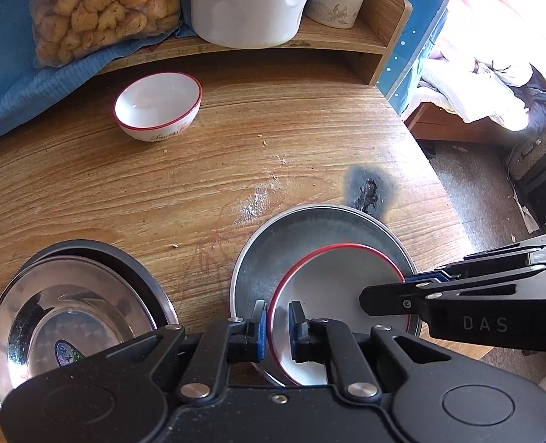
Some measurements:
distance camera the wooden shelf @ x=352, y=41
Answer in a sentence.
From the viewpoint of this photo, the wooden shelf @ x=352, y=41 is 283mm away.
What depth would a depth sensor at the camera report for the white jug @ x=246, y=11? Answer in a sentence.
From the viewpoint of this photo, the white jug @ x=246, y=11 is 196mm away.
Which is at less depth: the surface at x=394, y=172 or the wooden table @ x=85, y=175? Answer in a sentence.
Of the wooden table @ x=85, y=175 and the surface at x=394, y=172, the one nearer the lens is the wooden table @ x=85, y=175.
